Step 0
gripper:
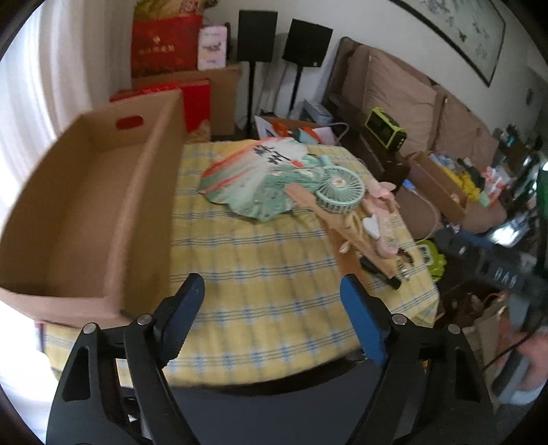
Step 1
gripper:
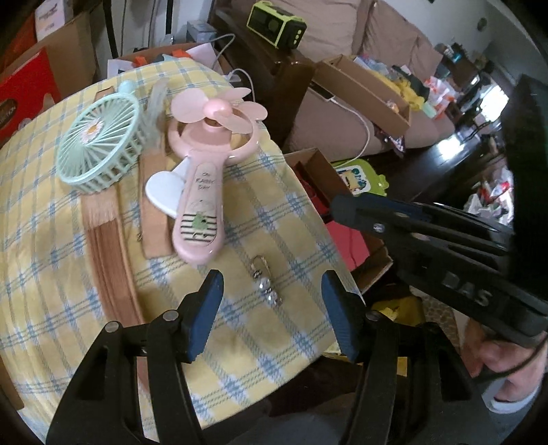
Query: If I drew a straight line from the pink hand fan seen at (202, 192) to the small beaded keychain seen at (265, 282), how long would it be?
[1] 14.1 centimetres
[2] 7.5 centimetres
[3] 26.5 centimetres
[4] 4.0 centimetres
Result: 2
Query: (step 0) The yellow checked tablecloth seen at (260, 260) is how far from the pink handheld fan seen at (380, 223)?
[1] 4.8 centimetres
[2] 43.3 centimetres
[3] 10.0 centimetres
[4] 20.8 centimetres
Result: 4
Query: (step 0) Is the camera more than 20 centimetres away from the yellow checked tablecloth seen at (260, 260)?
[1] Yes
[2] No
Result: 1
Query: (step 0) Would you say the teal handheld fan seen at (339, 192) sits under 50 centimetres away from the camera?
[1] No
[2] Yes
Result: 2
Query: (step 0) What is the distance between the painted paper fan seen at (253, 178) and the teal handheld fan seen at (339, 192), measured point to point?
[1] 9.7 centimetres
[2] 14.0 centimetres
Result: 2
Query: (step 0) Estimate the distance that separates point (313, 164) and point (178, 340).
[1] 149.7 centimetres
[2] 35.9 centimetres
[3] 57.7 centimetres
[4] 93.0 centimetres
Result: 2
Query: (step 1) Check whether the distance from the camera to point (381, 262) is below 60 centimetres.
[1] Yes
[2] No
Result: 1
